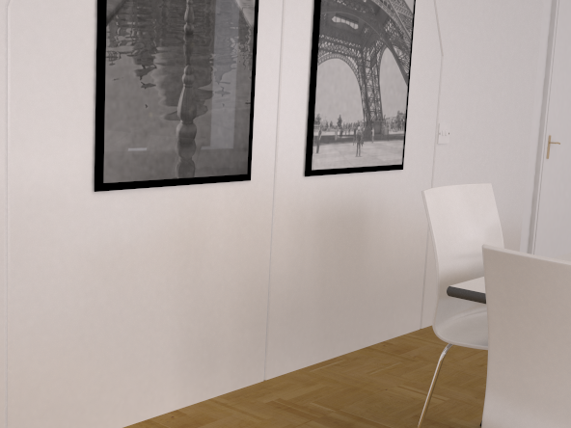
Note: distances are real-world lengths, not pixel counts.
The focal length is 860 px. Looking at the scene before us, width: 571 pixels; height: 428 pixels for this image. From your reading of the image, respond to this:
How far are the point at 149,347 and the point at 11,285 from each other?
674 mm

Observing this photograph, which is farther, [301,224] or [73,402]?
[301,224]

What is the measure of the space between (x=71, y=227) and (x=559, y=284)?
1627 millimetres

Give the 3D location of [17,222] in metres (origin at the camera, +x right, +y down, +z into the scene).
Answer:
(-0.84, 0.03, 2.62)

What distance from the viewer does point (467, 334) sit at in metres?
2.89

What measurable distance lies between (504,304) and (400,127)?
2.44 m

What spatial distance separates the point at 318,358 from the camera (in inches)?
157

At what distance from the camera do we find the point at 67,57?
106 inches

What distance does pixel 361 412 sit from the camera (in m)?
3.39

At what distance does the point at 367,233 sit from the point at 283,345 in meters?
0.75

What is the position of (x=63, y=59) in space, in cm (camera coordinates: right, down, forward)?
(-70, -49, 267)

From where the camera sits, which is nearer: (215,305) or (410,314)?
(215,305)

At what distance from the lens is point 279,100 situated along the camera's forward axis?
353 centimetres

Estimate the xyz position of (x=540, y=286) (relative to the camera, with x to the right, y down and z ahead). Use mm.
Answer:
(514, 148, 1775)

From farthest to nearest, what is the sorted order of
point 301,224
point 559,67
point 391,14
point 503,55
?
point 559,67, point 503,55, point 391,14, point 301,224

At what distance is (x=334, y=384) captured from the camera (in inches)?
146

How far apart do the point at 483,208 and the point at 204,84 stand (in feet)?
3.63

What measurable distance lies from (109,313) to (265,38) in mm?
1261

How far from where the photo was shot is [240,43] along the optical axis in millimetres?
3276

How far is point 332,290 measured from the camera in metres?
3.99

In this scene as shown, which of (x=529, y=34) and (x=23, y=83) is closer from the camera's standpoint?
(x=23, y=83)

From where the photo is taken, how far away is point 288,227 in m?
3.68

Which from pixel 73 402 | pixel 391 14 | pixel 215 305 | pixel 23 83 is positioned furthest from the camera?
pixel 391 14
